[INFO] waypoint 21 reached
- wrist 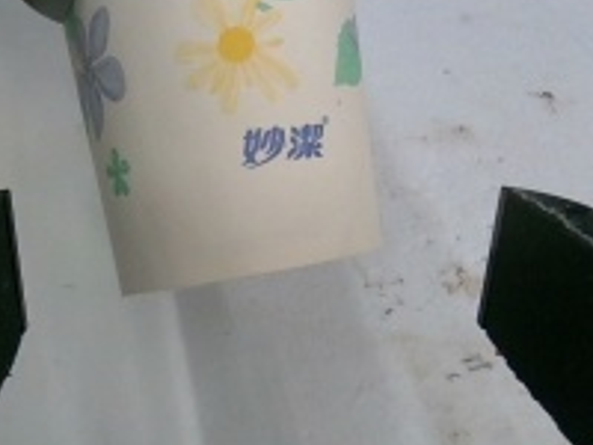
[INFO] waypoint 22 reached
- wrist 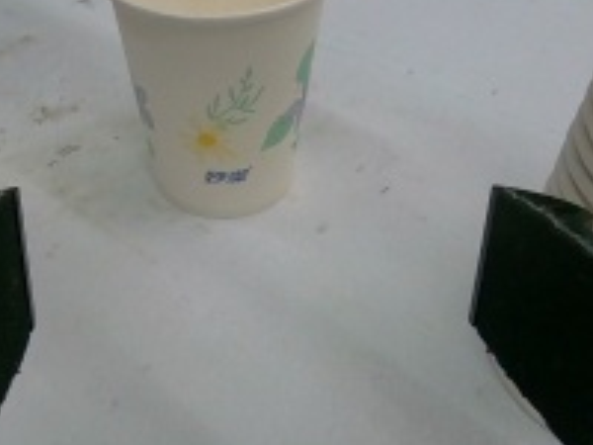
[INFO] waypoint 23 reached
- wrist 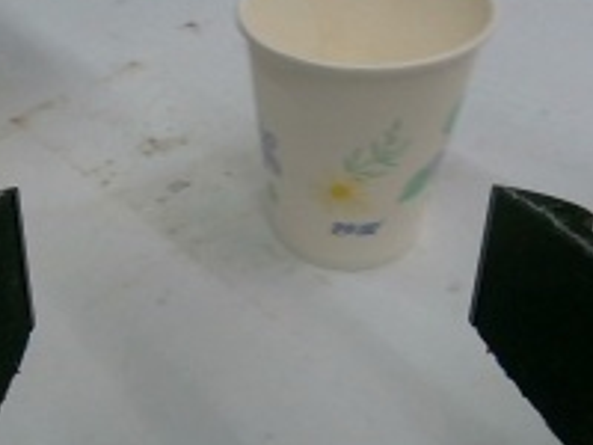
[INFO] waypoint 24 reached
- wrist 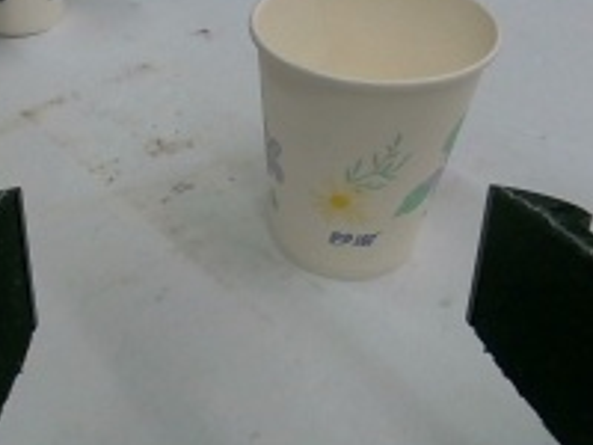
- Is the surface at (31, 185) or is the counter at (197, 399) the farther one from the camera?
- The surface at (31, 185)
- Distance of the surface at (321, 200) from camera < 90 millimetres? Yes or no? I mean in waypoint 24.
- No
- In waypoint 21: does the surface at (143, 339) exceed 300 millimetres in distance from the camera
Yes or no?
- No
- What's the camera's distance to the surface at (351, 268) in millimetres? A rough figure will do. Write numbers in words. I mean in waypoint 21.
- Two hundred twenty-three millimetres
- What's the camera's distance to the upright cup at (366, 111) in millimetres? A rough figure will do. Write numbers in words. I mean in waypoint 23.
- One hundred seventy-three millimetres
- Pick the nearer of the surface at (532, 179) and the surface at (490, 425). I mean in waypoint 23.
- The surface at (490, 425)
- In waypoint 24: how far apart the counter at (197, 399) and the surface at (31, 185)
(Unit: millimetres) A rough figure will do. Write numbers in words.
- One hundred twenty-seven millimetres
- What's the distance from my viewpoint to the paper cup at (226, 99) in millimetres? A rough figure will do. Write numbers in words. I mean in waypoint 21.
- One hundred seven millimetres
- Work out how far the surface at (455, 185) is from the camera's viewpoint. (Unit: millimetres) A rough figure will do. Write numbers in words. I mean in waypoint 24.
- Two hundred seventy-one millimetres
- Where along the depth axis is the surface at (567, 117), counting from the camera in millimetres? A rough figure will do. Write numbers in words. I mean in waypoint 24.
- Three hundred fifteen millimetres
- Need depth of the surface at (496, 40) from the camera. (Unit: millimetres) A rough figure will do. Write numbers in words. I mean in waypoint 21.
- Three hundred twenty-six millimetres
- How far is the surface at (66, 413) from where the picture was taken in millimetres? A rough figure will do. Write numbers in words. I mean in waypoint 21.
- One hundred seventy-three millimetres
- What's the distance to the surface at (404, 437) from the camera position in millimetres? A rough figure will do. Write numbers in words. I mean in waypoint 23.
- One hundred seventy-six millimetres
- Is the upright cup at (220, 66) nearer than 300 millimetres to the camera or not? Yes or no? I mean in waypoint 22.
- Yes
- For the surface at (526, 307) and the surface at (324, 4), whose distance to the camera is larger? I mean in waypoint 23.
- The surface at (324, 4)
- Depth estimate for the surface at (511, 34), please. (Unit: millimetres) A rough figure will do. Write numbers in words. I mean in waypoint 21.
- Three hundred thirty-one millimetres
